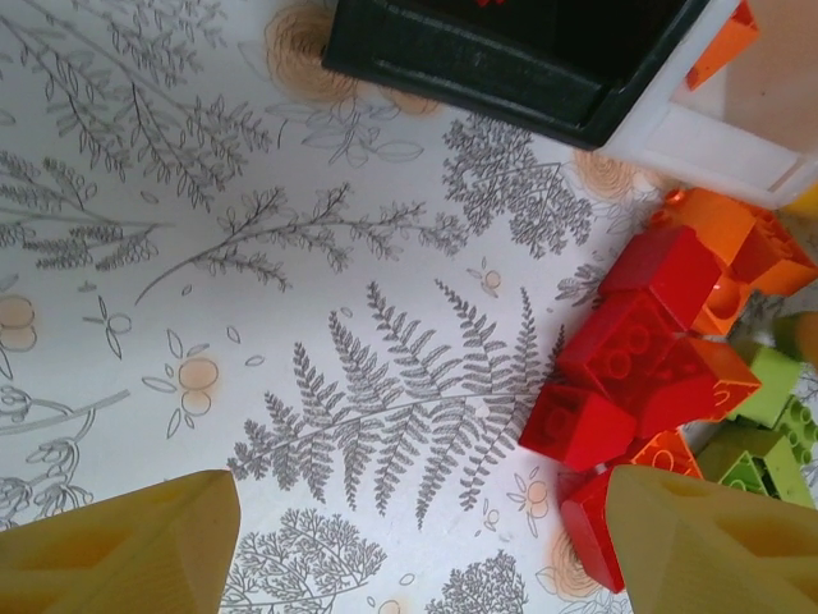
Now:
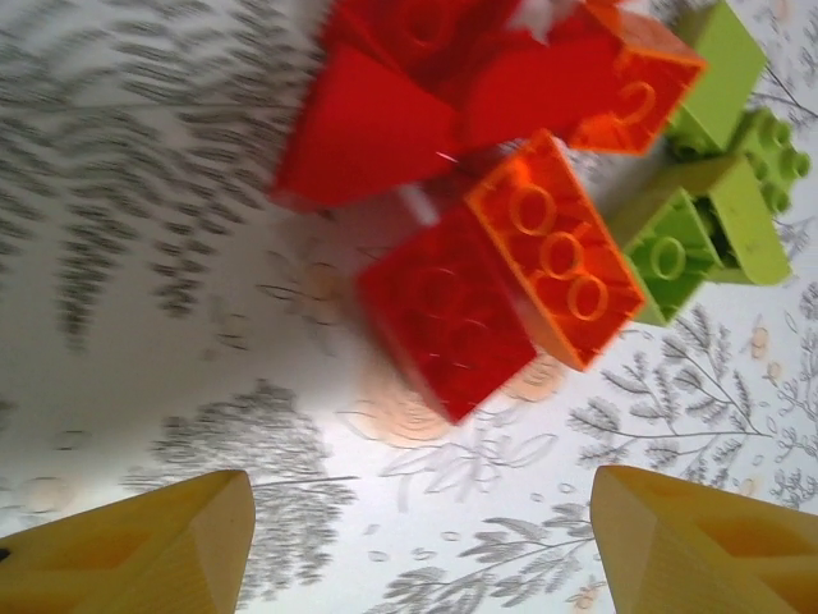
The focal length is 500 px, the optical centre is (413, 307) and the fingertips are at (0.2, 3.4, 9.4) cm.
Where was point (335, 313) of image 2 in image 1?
[541, 511]
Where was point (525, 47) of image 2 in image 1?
[672, 383]
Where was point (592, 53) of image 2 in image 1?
[703, 383]
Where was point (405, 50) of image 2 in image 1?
[609, 382]
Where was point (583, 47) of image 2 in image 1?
[699, 381]
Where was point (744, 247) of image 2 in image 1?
[785, 491]
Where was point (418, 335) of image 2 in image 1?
[601, 530]
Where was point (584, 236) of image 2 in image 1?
[688, 477]
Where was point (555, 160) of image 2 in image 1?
[676, 437]
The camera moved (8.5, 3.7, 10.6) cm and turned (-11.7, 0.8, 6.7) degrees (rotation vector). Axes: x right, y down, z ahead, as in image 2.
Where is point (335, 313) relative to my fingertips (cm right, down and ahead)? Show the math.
Same point in image 1: (541, 511)
Lens distortion: small
Corrected for the turn = (541, 511) rotated by (11.7, -0.8, -6.7) degrees = (543, 385)
Parallax in x = 543 - 335 = 208 px
Pixels from centre = 543 - 413 = 130 px
Depth = (focal length * move right - pixels from centre * move ahead) / parallax = (500 * 8.5 - 130 * 10.6) / 208 = (4250 - 1378) / 208 = 2872 / 208 = 13.8 cm
Right of the camera = (x - centre x) * depth / focal length = (335 - 413) * 13.8 / 500 = -2.2 cm
Down from the camera = (y - centre y) * depth / focal length = (313 - 307) * 13.8 / 500 = 0.2 cm
From the fingertips = (right, down, depth) - fingertips = (-2.2, 0.2, 13.8) - (0.2, 3.4, 9.4) = (-2.4, -3.2, 4.4) cm
Between the fingers? no
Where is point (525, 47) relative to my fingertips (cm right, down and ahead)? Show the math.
Same point in image 1: (672, 383)
Lens distortion: small
Corrected for the turn = (672, 383) rotated by (11.7, -0.8, -6.7) degrees = (663, 250)
Parallax in y = 250 - 47 = 203 px
Pixels from centre = 250 - 307 = -57 px
Depth = (focal length * move down - pixels from centre * move ahead) / parallax = (500 * 3.7 - (-57) * 10.6) / 203 = (1850 - (-604.2)) / 203 = 2454.2 / 203 = 12.1 cm
Right of the camera = (x - centre x) * depth / focal length = (525 - 413) * 12.1 / 500 = 2.7 cm
Down from the camera = (y - centre y) * depth / focal length = (47 - 307) * 12.1 / 500 = -6.3 cm
From the fingertips = (right, down, depth) - fingertips = (2.7, -6.3, 12.1) - (0.2, 3.4, 9.4) = (2.5, -9.7, 2.7) cm
Between the fingers? no
